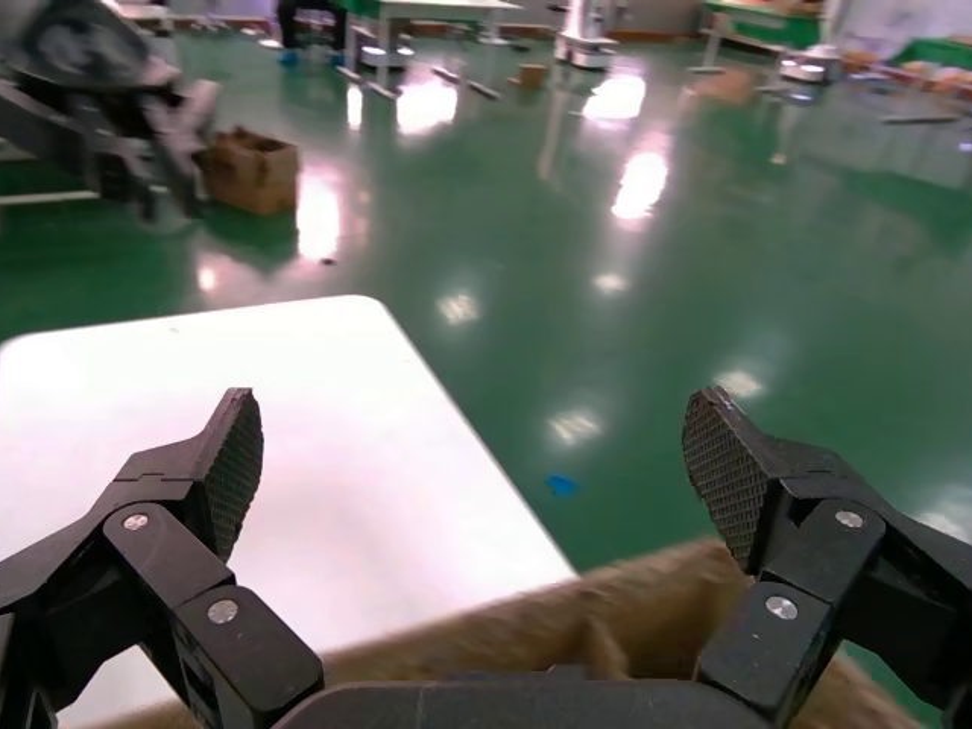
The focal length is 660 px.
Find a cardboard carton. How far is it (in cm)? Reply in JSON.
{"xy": [249, 163], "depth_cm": 243.9}
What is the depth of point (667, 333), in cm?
202.7
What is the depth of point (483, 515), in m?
0.71
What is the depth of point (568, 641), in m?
0.36
